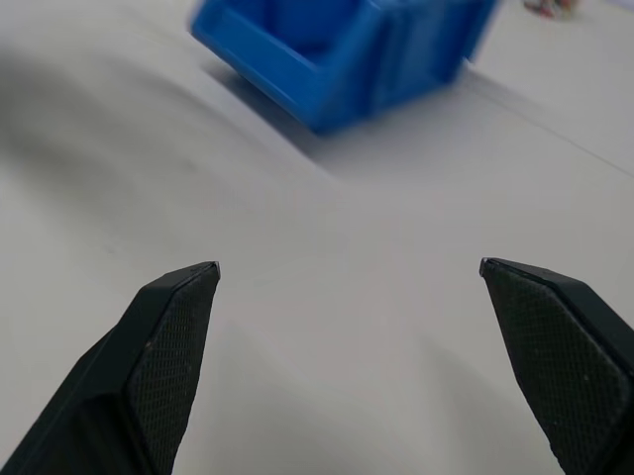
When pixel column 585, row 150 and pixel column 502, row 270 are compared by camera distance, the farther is pixel column 585, row 150.
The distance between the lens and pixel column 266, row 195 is 20.5 centimetres.
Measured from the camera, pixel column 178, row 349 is 7.5 centimetres away.
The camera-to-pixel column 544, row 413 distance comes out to 7.6 centimetres.
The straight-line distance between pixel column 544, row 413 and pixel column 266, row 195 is 15.7 centimetres.
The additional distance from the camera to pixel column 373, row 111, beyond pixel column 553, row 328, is 17.4 centimetres.
